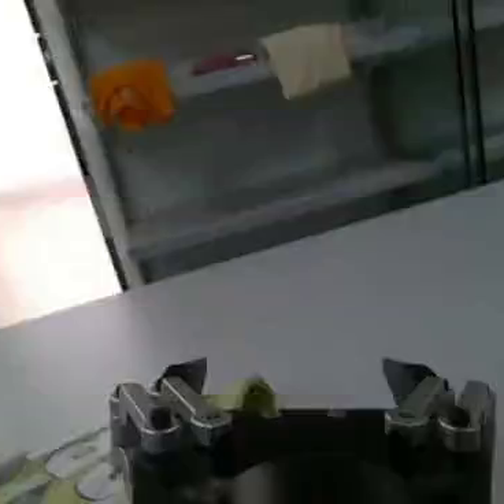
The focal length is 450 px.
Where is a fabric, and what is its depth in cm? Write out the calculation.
Position in the image: (304, 49)
Opposite edges: (272, 69), (344, 48)
Span in the image = √((344 − 272)² + (69 − 48)²) = 75 px
Physical span ≈ 19.9 cm
Distance from the camera = focal length × physical span ÷ span in the image = 450 × 19.9 ÷ 75 = 119.4 cm
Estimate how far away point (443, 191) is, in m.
1.369
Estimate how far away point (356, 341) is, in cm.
37.8
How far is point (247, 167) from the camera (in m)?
1.537
